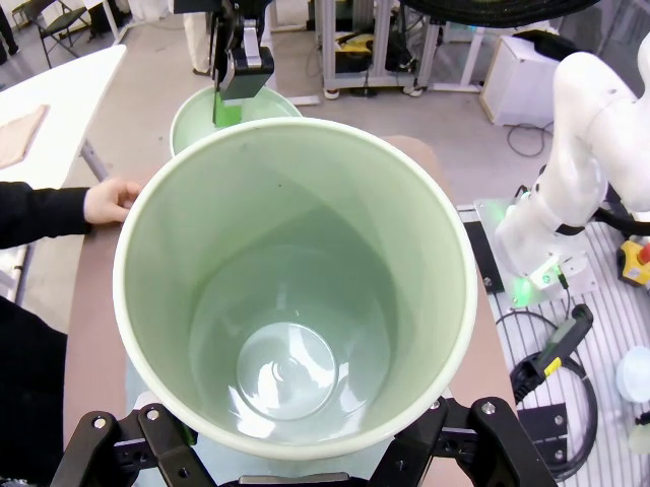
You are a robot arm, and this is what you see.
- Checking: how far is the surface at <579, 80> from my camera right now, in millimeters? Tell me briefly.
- Seen from the camera, the surface at <579, 80> lies at a depth of 370 millimeters.
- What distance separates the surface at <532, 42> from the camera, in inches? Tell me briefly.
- The surface at <532, 42> lies at roughly 61.7 inches from the camera.
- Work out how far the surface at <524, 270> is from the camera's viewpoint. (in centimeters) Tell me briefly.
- The surface at <524, 270> sits 60.8 centimeters from the camera.
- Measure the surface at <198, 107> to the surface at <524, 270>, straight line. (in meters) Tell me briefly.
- The distance of the surface at <198, 107> from the surface at <524, 270> is about 0.604 meters.
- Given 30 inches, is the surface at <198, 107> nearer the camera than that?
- Yes.
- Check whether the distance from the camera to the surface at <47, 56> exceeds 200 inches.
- No.
